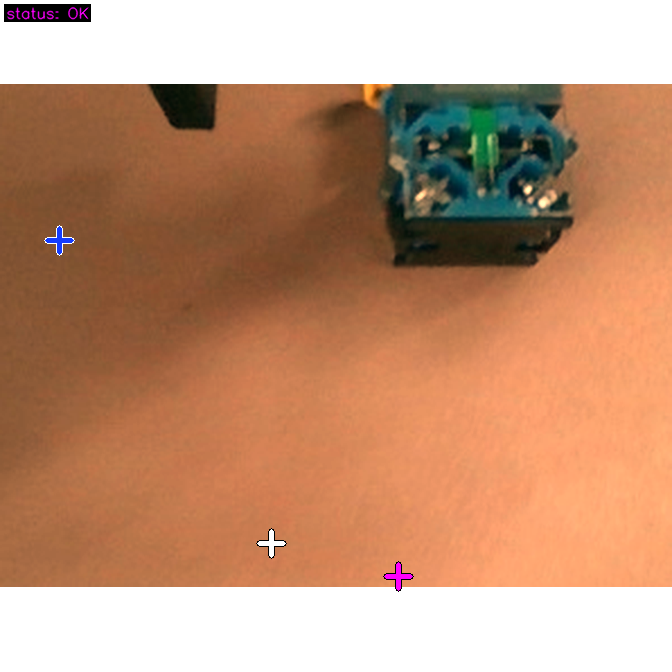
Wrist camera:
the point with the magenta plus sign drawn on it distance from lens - 18.0 cm
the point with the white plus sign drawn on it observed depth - 18.0 cm
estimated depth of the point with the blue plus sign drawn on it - 19.5 cm
